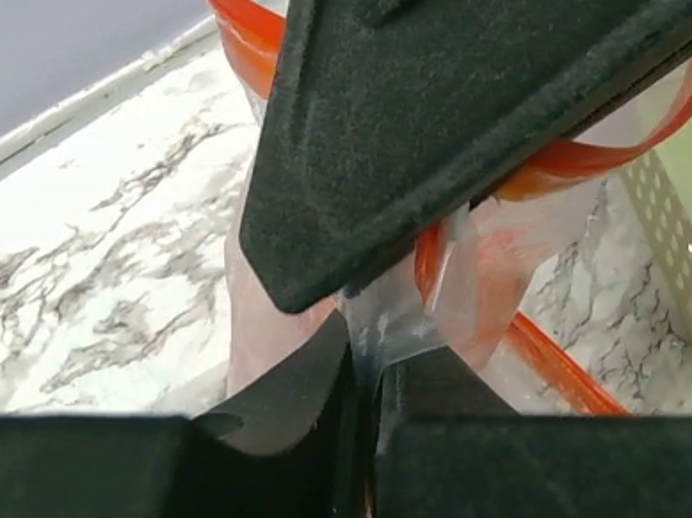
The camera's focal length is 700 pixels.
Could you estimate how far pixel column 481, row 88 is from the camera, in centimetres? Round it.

It's 8 cm away.

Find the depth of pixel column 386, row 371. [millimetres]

I'd say 97 mm.

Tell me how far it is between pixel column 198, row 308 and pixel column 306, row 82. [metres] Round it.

Estimated: 0.35 m.

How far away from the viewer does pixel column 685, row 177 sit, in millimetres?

That's 405 mm.

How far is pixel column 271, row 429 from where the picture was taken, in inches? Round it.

That's 3 in.

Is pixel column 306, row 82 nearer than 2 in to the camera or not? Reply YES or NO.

NO

